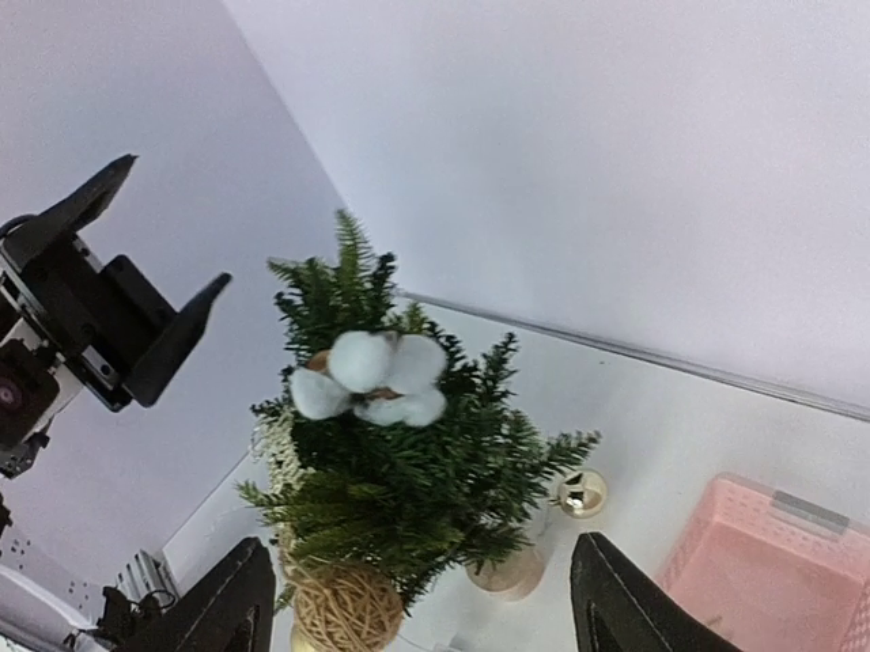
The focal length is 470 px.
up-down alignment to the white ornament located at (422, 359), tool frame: down by 3.0 cm
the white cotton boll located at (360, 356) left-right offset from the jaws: left by 2.9 cm
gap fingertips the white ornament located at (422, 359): 14.5 cm
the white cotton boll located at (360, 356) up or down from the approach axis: down
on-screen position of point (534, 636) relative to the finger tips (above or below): below
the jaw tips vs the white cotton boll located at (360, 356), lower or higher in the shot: lower
